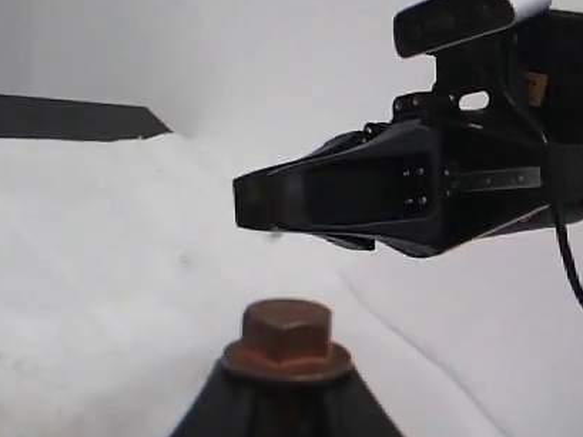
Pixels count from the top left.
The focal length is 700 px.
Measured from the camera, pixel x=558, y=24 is 312 millimeters away.
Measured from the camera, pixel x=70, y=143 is 720 millimeters away.
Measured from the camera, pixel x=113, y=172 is 721 millimeters away.
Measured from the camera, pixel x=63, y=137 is 717 millimeters away.
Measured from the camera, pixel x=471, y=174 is 283 millimeters away.
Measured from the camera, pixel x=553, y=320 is 703 millimeters away.
